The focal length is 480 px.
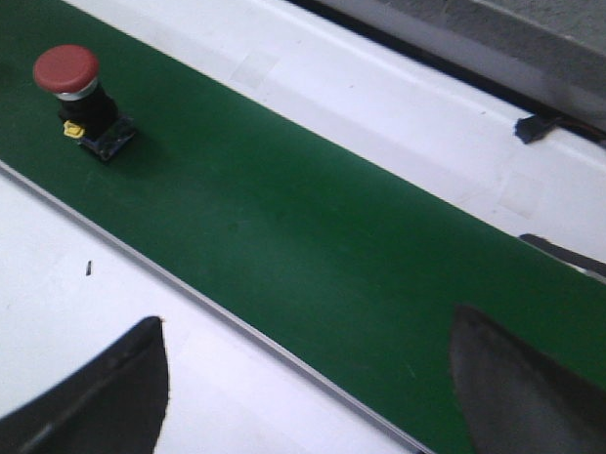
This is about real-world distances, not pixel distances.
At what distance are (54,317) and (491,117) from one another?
0.41 m

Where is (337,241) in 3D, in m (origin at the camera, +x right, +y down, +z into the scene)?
(0.024, 0.010, 0.325)

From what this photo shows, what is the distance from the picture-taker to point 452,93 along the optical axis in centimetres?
46.2

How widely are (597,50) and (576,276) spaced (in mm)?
180

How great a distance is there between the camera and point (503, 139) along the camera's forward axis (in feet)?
1.44

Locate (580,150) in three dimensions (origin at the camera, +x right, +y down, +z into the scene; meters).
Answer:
(0.252, -0.069, 0.433)

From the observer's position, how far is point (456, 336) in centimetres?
11.0

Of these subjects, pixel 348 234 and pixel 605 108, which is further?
pixel 605 108

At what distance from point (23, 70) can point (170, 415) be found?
293 millimetres

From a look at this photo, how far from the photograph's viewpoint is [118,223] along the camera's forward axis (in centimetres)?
33.1

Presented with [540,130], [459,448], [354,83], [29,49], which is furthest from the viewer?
[354,83]

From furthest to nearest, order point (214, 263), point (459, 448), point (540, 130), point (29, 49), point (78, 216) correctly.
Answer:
point (540, 130) → point (29, 49) → point (78, 216) → point (214, 263) → point (459, 448)

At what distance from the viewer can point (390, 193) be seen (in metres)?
0.34

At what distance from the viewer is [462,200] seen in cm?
41.0

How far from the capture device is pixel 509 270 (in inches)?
12.36

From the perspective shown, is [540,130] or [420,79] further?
[420,79]

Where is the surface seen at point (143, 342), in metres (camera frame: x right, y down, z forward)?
(-0.033, 0.024, 0.100)

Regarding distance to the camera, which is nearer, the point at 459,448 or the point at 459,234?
the point at 459,448

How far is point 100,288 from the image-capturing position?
387mm

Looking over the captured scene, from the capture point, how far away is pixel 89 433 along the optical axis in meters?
0.08

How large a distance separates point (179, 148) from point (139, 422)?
0.926 ft

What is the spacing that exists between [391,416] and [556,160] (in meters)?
0.29

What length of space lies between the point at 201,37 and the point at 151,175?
0.699 feet
